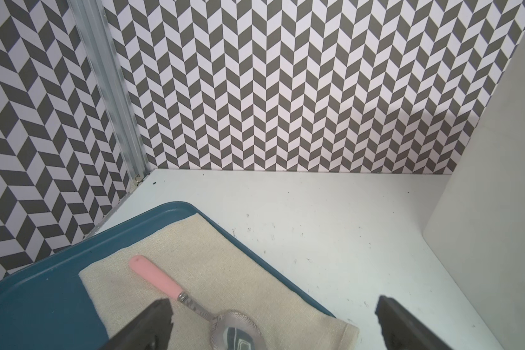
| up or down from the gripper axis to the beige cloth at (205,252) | down |
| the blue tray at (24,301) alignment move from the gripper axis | 25.5 cm to the left / 11.6 cm down |
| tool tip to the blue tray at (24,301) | 29.3 cm |
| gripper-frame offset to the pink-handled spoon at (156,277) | 12.2 cm to the left / 10.7 cm down / 10.5 cm forward |
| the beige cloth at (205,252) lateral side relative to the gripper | left |
